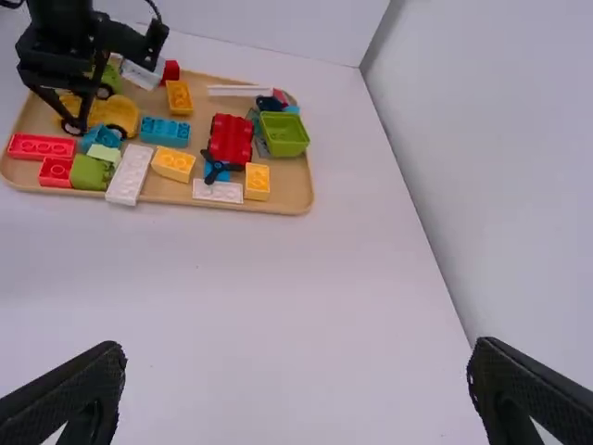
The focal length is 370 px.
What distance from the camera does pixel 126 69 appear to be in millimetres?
396

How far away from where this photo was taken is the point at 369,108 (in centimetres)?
72.2

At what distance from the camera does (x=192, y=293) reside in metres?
0.40

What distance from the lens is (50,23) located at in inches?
13.77

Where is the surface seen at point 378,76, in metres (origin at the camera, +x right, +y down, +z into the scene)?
(0.171, -0.319, 0.768)

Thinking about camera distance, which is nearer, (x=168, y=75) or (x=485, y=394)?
(x=485, y=394)

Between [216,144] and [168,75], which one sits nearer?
[216,144]

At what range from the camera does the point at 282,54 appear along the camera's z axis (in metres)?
0.73

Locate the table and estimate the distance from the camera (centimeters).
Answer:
(277, 296), 42.9 centimeters

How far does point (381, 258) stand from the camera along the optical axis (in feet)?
1.68

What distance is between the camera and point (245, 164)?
498mm

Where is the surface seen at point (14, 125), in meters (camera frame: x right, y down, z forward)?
(-0.338, -0.121, 0.429)

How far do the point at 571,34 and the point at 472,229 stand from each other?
250mm

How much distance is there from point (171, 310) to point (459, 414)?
34.6 cm

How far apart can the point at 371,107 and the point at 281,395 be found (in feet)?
1.87

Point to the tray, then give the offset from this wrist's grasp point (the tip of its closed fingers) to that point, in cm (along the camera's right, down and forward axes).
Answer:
(292, 186), offset (-0.8, -9.3, 43.5)

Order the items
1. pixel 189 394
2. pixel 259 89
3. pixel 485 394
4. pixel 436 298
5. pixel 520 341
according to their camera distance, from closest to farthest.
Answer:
pixel 485 394, pixel 189 394, pixel 520 341, pixel 436 298, pixel 259 89

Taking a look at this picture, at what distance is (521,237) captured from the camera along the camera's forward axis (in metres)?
0.44

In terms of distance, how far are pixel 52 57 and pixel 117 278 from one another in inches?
8.99
